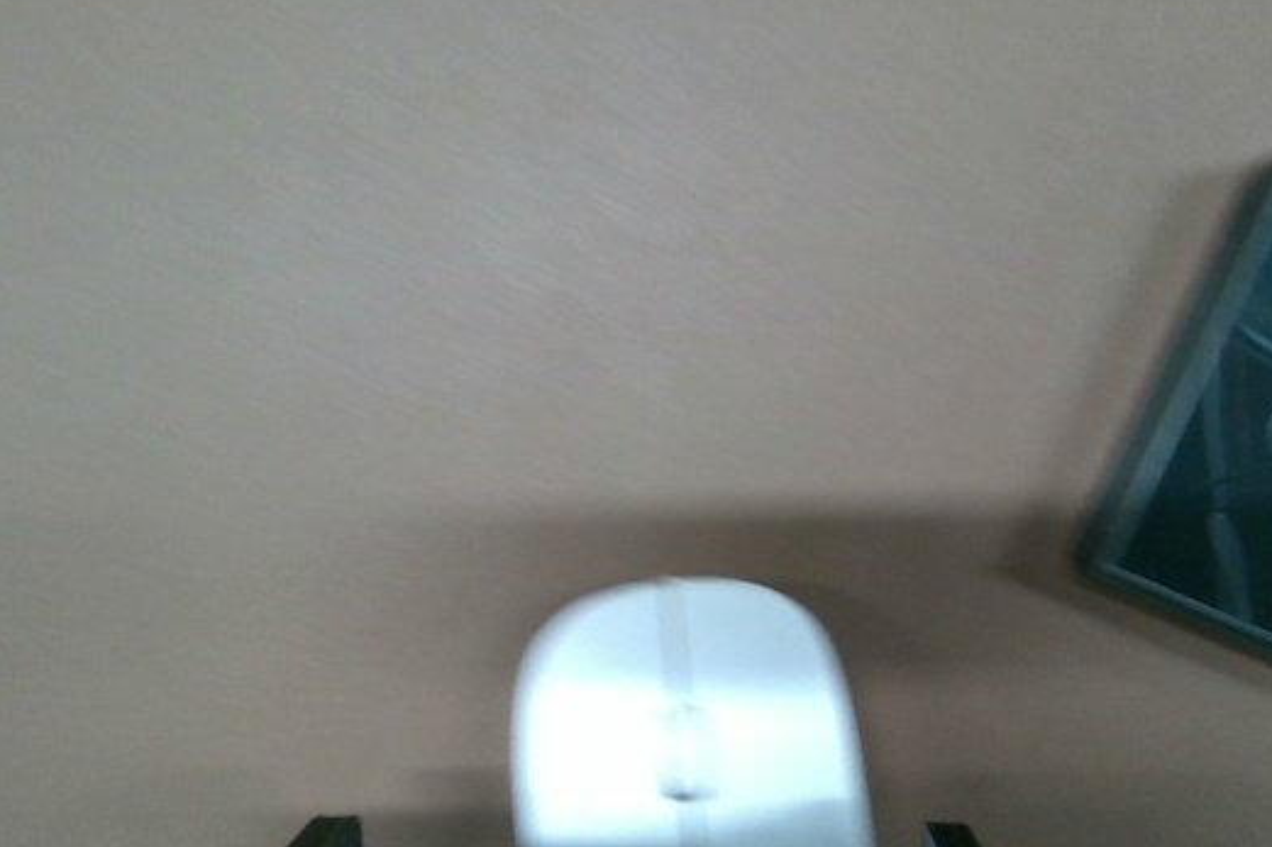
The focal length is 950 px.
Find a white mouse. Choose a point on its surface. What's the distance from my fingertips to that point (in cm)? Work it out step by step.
Where the fingertips would meet: at (644, 844), depth ~ 16.4 cm
White mouse: at (687, 770), depth ~ 16.2 cm
Ahead = object depth - fingertip depth = 16.2 - 16.4 = -0.2 cm
Right of the fingertips ~ 0.8 cm
Down from the fingertips ~ -1.4 cm
Straight-line distance = sqrt(ahead**2 + right**2 + down**2) = sqrt((-0.2)**2 + 0.8**2 + (-1.4)**2) = 1.6 cm
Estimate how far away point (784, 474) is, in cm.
18.1
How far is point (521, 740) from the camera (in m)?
0.164
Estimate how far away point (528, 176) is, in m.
0.175
